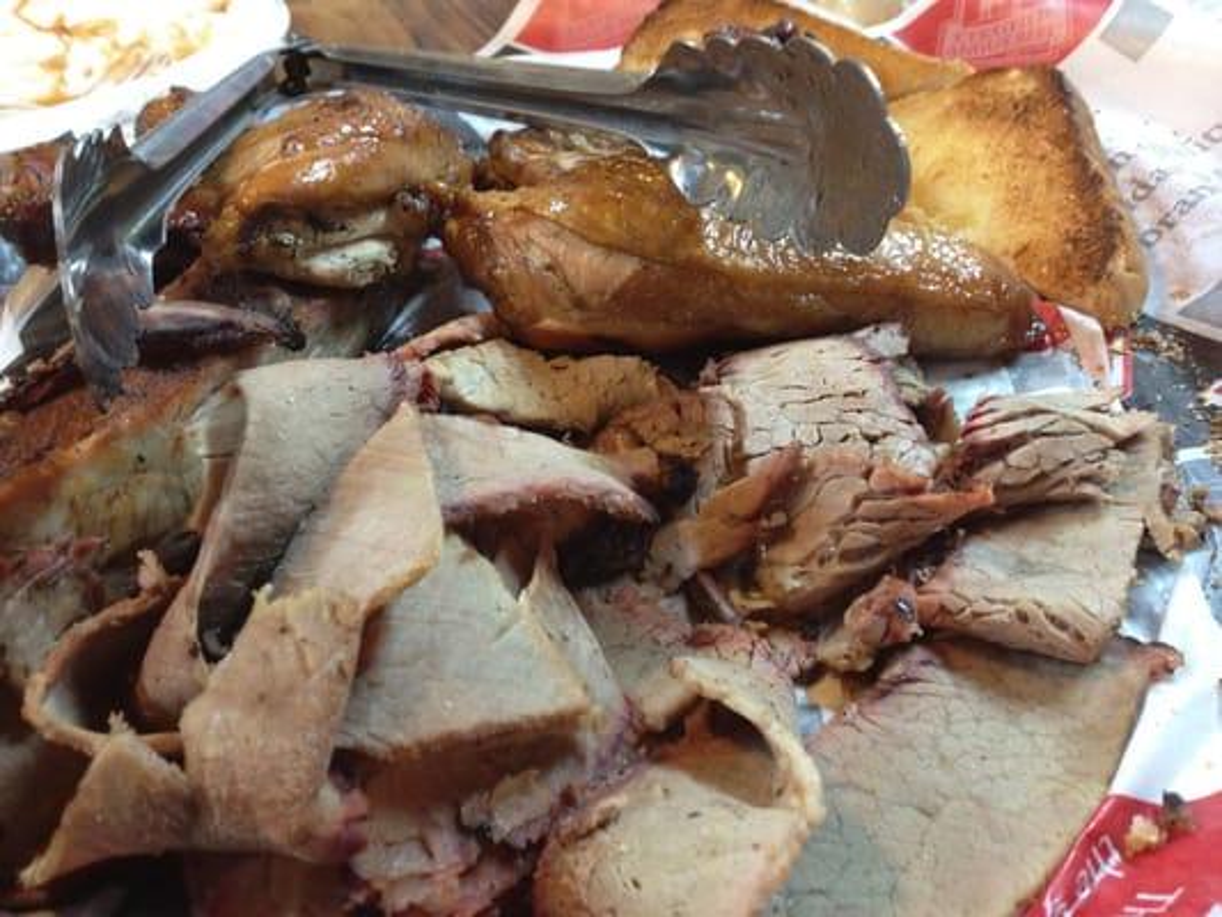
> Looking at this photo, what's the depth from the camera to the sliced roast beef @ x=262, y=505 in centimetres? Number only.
35.2
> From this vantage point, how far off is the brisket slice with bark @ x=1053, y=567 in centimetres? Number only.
37.8
